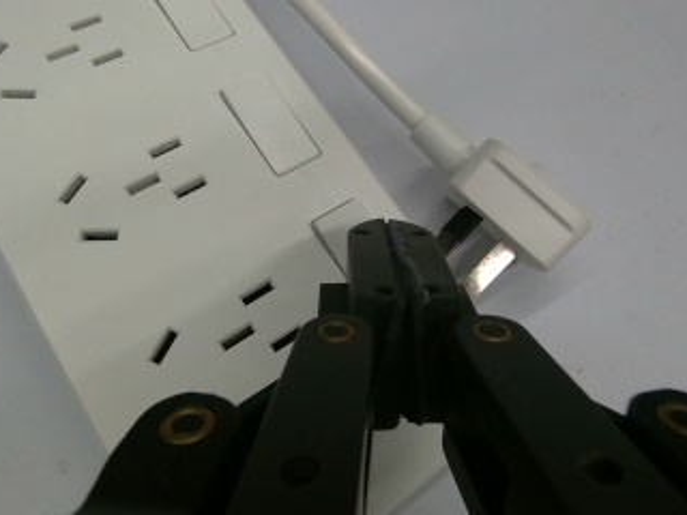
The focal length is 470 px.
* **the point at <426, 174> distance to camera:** 152 mm.
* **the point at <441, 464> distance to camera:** 101 mm.
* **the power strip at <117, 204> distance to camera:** 111 mm.
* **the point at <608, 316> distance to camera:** 143 mm.
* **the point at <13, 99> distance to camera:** 116 mm.
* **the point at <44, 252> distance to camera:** 106 mm.
